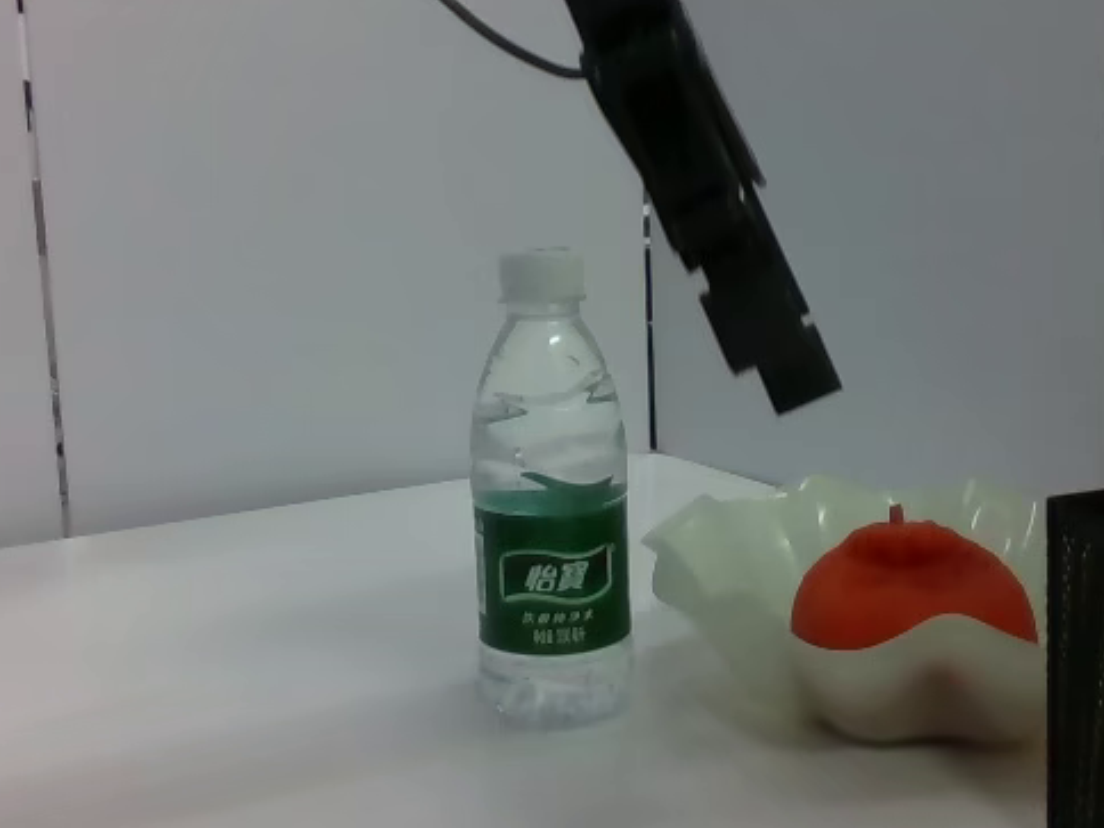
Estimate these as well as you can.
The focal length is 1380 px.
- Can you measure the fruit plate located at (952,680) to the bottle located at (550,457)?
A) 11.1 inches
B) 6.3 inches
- B
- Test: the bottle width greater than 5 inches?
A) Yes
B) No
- B
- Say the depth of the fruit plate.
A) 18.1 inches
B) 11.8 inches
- A
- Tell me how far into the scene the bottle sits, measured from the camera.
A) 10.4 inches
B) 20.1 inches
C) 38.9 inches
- B
